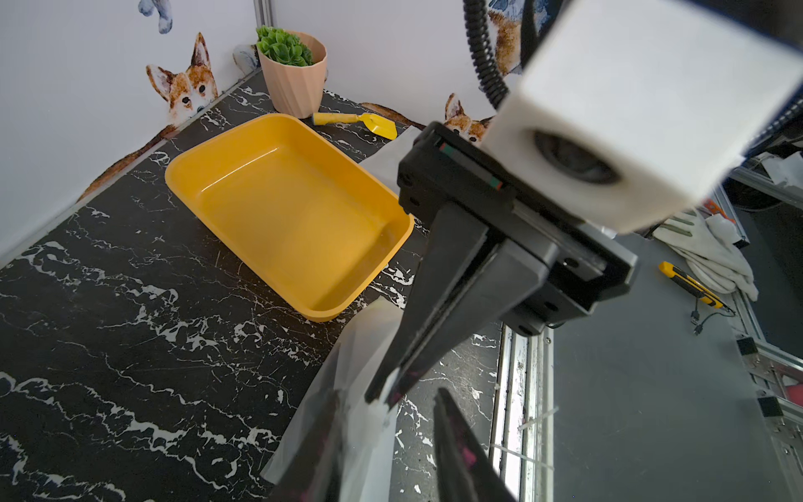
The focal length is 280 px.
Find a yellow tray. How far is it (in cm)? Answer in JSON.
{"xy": [308, 218], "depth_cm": 50.5}
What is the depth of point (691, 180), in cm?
3.5
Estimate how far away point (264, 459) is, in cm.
33.2
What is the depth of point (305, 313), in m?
0.363
